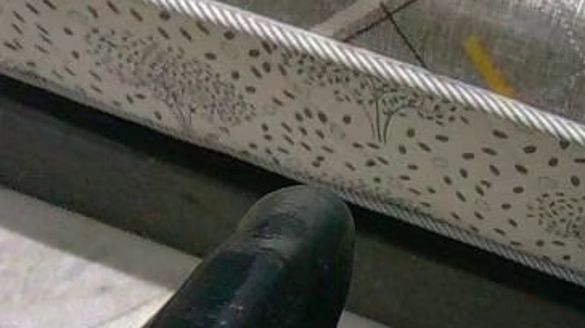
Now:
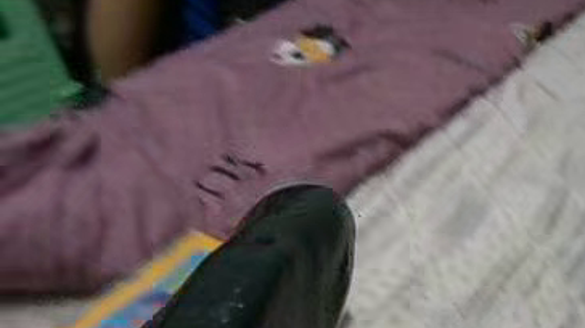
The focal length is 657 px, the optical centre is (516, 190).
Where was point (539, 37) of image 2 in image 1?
out of view
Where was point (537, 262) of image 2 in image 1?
out of view
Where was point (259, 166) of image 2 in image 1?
out of view
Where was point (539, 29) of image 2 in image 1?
out of view
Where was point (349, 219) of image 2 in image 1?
on the gripper
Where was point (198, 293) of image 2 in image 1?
on the gripper
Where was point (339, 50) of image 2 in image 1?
out of view
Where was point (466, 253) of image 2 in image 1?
out of view
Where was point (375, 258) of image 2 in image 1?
out of view
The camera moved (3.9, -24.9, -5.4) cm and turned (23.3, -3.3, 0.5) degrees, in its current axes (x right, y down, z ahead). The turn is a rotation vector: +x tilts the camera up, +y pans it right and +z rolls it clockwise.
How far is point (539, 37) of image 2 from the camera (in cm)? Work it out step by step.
Same point in image 1: out of view, so can't triangulate
Depth by eye ≈ 108.5 cm
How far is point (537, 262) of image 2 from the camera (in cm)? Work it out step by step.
Same point in image 1: out of view, so can't triangulate
Depth by eye ≈ 63.2 cm
